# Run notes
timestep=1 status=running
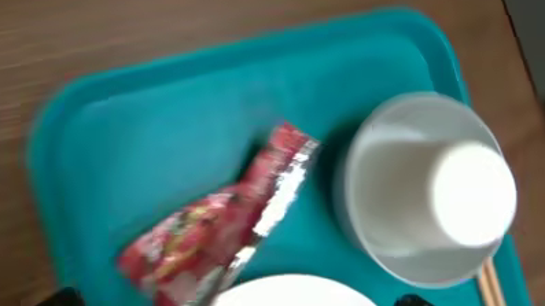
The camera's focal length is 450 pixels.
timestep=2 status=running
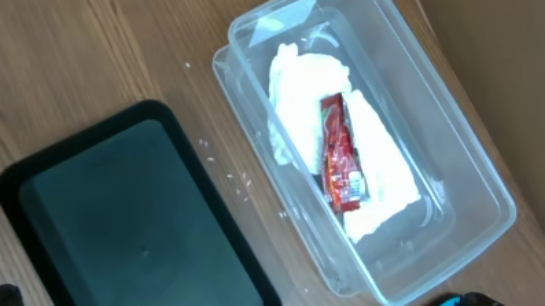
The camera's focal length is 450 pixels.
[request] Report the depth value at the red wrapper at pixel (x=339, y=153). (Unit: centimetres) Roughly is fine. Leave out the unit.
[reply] 51
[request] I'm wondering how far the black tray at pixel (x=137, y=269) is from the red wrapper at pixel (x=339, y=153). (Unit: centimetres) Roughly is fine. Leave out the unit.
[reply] 25
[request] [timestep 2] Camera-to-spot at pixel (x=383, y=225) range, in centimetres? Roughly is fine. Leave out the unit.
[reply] 54
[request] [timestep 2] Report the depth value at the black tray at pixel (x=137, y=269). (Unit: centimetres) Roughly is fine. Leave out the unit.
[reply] 45
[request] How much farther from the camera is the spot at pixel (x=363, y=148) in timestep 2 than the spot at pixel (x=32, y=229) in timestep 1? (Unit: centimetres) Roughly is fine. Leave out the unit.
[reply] 27
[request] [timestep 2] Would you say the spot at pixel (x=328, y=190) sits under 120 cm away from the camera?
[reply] Yes.
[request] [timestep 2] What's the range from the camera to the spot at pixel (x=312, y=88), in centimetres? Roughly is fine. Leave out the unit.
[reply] 52
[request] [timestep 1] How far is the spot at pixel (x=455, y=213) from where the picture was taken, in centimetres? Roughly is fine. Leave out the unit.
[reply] 24
